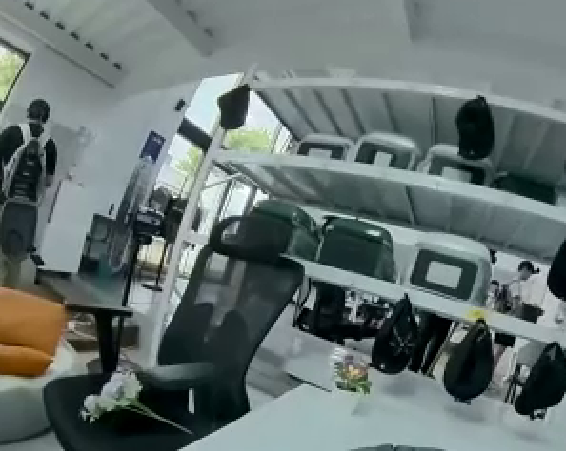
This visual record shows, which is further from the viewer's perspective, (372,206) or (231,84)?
(231,84)

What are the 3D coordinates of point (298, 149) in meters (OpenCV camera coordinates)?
(0.064, -0.372, 1.475)

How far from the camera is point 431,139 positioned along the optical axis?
139.9 centimetres

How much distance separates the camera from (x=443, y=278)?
2.891 ft

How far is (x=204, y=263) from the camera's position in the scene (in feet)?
3.964

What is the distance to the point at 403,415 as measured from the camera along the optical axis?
0.624m

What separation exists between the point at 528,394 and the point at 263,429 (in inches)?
29.21

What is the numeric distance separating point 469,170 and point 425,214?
325 millimetres

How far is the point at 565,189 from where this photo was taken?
3.580ft

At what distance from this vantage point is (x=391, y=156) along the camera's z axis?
3.905 ft

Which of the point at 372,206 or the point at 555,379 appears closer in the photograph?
the point at 555,379

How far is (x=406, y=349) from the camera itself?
29.97 inches

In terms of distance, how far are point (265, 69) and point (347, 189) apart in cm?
171.9

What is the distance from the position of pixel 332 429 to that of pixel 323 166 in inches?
37.49

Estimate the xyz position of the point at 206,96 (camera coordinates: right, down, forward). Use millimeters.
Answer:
(-1370, -2236, 5280)

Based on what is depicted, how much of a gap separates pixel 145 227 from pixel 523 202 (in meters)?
2.037

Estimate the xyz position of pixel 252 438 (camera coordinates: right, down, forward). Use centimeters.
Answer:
(-7.9, 36.3, 43.4)

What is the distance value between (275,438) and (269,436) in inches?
0.44

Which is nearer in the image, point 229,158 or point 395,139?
point 395,139

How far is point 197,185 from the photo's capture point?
1.535m

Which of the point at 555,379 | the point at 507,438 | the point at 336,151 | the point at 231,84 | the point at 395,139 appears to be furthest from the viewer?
the point at 231,84

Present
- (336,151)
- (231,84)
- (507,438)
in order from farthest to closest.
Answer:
(231,84) → (336,151) → (507,438)

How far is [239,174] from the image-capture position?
68.46 inches
